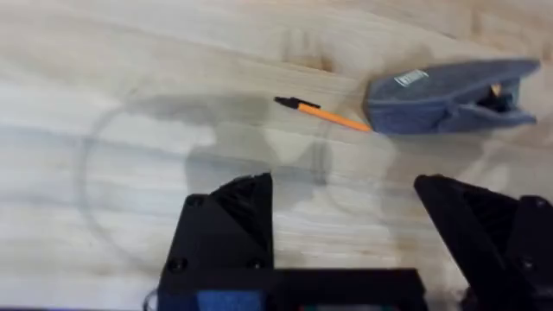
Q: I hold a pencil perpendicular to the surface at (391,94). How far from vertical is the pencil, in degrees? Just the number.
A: 66
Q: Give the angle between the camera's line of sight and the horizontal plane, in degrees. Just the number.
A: 75
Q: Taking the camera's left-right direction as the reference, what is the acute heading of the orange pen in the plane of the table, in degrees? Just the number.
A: 17
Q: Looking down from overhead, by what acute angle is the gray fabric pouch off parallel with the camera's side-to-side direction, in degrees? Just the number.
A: 4
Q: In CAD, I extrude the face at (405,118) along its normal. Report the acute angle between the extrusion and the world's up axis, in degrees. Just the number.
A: 66
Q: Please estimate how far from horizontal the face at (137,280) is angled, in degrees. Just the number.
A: 0
